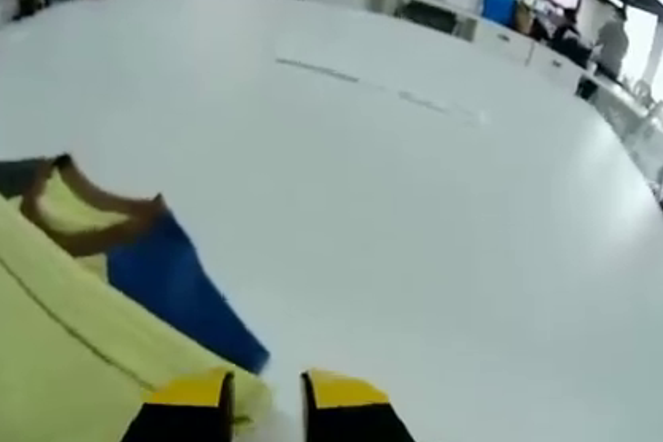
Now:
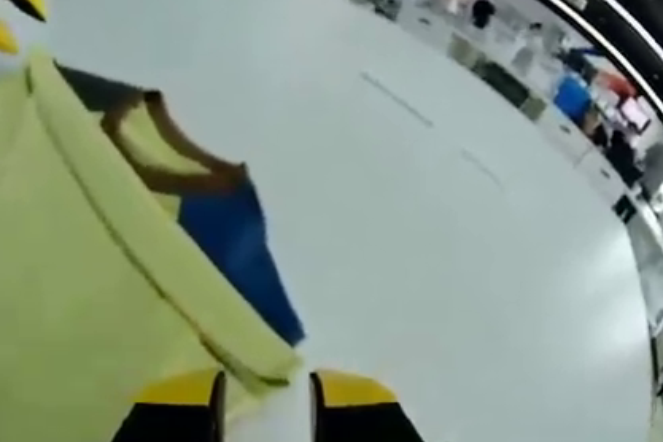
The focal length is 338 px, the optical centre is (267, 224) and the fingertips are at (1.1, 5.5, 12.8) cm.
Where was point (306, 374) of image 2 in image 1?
[287, 386]
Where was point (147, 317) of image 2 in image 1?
[98, 386]
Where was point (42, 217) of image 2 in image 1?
out of view
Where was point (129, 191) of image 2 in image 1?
[57, 265]
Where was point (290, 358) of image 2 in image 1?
[254, 385]
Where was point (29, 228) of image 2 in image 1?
out of view
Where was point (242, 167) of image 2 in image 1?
[158, 199]
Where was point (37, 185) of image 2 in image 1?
out of view
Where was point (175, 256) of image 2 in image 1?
[110, 317]
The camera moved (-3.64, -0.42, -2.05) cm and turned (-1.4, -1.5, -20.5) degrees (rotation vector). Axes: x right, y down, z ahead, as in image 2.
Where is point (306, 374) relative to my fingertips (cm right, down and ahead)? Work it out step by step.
Match in image 1: (287, 386)
Lens distortion: too large to triangulate
Estimated depth ≈ 15.8 cm
Right of the camera ≈ 1.9 cm
Down from the camera ≈ 7.6 cm
Offset = (right, down, depth) − fingertips = (1.9, 7.6, 15.8) − (1.1, 5.5, 12.8) = (0.8, 2.1, 3.0) cm
Between the fingers? no
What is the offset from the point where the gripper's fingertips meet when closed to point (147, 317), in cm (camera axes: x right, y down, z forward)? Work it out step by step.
Match in image 1: (98, 386)
Lens distortion: too large to triangulate
Estimated depth ≈ 15.5 cm
Right of the camera ≈ -6.0 cm
Down from the camera ≈ 4.6 cm
Offset = (right, down, depth) − fingertips = (-6.0, 4.6, 15.5) − (1.1, 5.5, 12.8) = (-7.1, -0.9, 2.7) cm
Between the fingers? no
